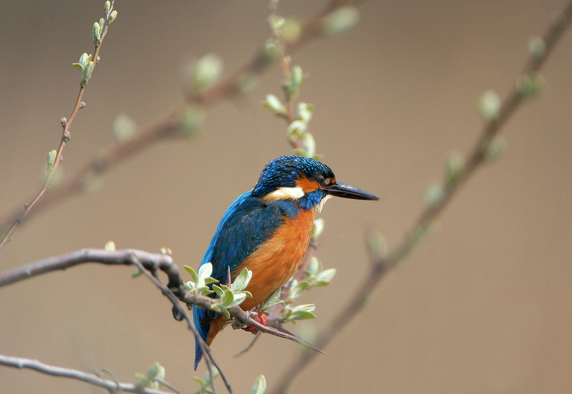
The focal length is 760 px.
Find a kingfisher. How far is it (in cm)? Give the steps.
Position in the image: (268, 232)
Endpoints: (194, 368), (320, 162)
Span in the image = √((320 − 194)² + (368 − 162)²) = 241 px
True span ≈ 14.3 cm
Distance = focal length × true span / span in the image = 760 × 14.3 / 241 = 45.1 cm
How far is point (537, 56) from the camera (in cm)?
34.7
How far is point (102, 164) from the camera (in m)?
0.26
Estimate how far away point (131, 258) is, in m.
0.26
